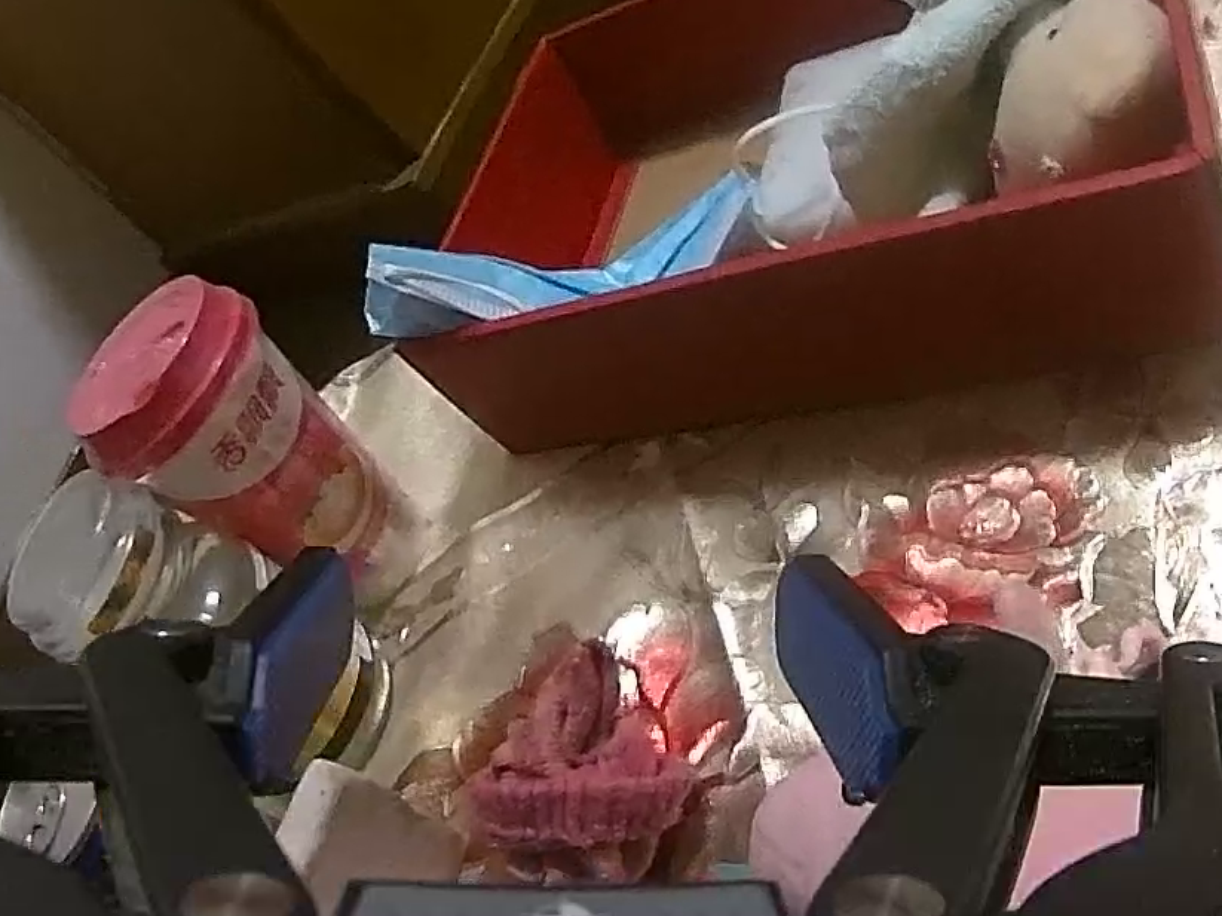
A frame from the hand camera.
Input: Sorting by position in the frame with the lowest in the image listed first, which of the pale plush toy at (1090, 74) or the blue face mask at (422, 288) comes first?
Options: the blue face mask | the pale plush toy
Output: the blue face mask
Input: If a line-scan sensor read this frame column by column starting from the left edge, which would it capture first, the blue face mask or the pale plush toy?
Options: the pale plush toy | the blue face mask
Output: the blue face mask
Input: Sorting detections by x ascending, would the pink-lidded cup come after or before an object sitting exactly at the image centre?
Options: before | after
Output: before
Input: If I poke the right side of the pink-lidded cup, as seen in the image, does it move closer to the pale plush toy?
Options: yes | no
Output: no
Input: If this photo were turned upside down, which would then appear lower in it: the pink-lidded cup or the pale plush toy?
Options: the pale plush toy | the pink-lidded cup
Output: the pale plush toy
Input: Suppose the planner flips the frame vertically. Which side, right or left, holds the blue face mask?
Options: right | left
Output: left
